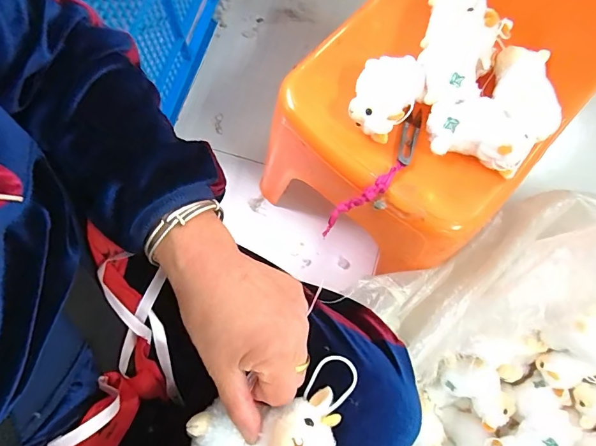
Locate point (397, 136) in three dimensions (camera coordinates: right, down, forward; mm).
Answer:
(128, -111, 523)

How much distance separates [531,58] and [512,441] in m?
0.532

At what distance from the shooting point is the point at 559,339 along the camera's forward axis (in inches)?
24.11

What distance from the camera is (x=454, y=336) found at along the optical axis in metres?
0.553

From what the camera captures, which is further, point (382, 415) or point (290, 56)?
point (290, 56)

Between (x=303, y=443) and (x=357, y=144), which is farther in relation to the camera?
(x=357, y=144)

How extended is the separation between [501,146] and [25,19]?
0.470 m

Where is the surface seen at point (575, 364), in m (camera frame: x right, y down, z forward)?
(0.421, 0.215, 0.620)

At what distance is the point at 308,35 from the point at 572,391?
860 mm

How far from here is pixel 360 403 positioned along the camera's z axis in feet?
1.026

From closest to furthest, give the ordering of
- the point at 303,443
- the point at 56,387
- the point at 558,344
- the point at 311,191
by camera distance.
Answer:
the point at 303,443 → the point at 56,387 → the point at 558,344 → the point at 311,191

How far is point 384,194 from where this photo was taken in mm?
503

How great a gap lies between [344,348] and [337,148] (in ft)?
0.906

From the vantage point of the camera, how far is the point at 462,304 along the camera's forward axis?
55.5 cm

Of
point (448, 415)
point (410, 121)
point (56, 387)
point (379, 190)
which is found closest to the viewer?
point (56, 387)

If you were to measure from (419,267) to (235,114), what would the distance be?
534mm

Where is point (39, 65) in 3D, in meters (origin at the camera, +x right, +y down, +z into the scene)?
(-0.182, -0.111, 0.289)

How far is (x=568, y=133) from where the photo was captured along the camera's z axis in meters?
1.129

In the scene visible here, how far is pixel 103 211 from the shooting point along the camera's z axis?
0.310m

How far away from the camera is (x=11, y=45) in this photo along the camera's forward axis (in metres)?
0.269

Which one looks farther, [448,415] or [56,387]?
[448,415]

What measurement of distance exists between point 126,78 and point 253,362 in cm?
24.1

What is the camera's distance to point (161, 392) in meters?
0.376
